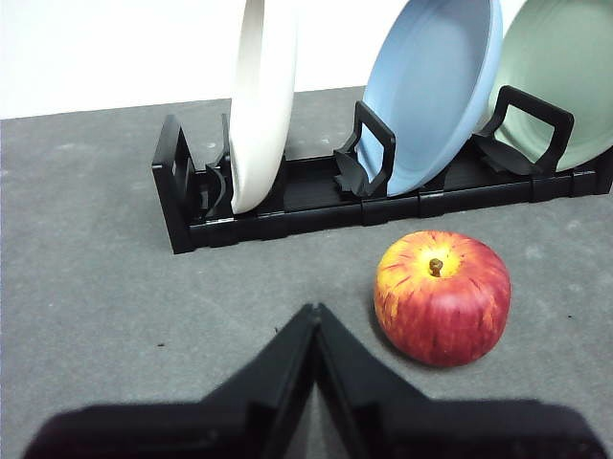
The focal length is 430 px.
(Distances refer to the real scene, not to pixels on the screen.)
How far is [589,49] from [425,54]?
147 mm

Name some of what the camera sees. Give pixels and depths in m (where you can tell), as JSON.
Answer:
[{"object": "apple", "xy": [441, 296], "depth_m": 0.219}, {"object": "rack", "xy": [287, 207]}]

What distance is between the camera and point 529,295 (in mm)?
300

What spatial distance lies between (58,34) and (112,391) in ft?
1.924

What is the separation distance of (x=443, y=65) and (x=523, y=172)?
12.4 cm

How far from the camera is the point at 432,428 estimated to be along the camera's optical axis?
2.07 inches

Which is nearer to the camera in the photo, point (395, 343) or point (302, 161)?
point (395, 343)

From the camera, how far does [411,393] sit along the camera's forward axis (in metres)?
0.080

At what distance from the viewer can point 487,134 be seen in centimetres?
46.9

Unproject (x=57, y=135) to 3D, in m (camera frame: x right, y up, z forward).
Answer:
(-0.346, 0.128, 0.592)

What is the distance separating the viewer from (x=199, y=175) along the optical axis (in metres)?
0.428

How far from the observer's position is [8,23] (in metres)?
0.605

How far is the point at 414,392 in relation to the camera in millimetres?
81

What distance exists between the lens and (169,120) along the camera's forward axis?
0.395 m

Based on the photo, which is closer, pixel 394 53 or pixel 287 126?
pixel 287 126

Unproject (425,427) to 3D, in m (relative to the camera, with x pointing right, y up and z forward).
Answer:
(0.013, -0.024, 0.053)

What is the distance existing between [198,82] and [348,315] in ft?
1.777

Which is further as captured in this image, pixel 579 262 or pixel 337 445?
pixel 579 262
